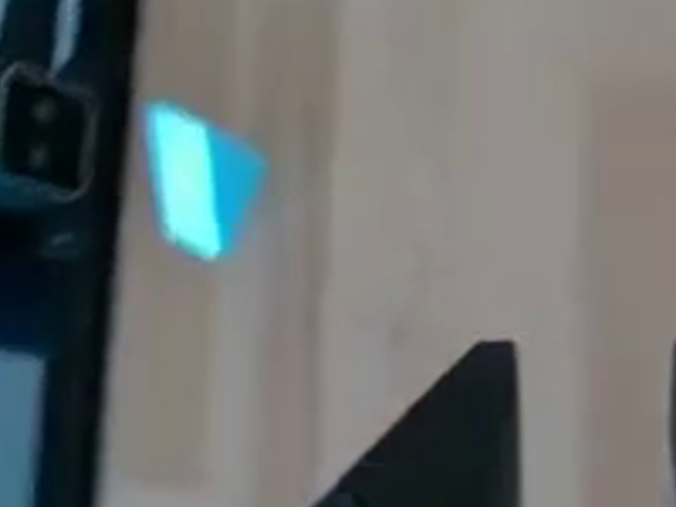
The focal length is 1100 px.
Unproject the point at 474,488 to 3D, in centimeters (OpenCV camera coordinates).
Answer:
(0.9, 1.6, 7.3)

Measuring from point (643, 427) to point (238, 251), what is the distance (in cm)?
16.6

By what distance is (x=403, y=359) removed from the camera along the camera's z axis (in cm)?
38.0

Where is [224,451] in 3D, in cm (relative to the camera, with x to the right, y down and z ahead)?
(-3.9, 7.1, 41.0)

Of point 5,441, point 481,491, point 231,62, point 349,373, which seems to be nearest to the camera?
point 481,491

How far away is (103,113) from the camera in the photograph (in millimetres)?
454

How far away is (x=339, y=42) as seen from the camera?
1.360ft

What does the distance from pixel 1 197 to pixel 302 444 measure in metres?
0.14

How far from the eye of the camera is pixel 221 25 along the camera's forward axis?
1.456 ft

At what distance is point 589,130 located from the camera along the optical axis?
35.9cm

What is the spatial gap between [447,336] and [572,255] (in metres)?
0.05

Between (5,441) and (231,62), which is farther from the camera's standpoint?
(5,441)

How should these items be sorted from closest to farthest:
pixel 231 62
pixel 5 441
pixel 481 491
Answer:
pixel 481 491 → pixel 231 62 → pixel 5 441

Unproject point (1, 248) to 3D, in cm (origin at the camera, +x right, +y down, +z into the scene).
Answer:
(-13.1, -0.3, 46.0)

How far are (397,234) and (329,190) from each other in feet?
0.11

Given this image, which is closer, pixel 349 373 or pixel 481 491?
pixel 481 491

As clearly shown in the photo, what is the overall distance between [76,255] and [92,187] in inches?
1.06

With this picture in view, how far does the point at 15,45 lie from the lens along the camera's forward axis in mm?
433

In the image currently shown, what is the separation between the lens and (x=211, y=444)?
414 millimetres

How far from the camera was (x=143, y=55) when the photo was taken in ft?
1.51

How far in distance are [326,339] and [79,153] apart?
0.12 metres

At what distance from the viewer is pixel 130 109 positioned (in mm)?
459
